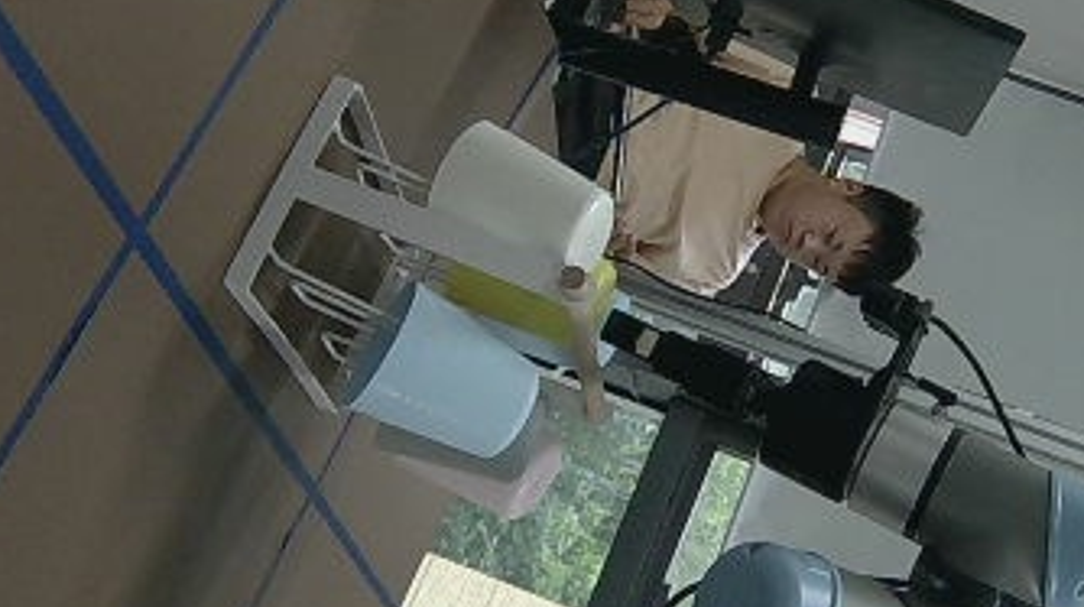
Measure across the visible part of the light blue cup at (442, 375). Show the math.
True size ~ 6.7 cm
Opposite edges: (414, 433), (472, 316)
Apparent size = sqrt((472 - 414)**2 + (433 - 316)**2) = 131 px
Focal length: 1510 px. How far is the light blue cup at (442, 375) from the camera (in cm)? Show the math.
Distance from the camera = focal length * true size / apparent size = 1510 * 6.7 / 131 = 77.2 cm
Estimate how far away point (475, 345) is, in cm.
78.2
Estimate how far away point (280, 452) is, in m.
0.942
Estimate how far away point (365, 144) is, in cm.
87.9
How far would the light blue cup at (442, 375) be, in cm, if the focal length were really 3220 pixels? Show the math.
Distance from the camera = focal length * true size / apparent size = 3220 * 6.7 / 131 = 164.7 cm
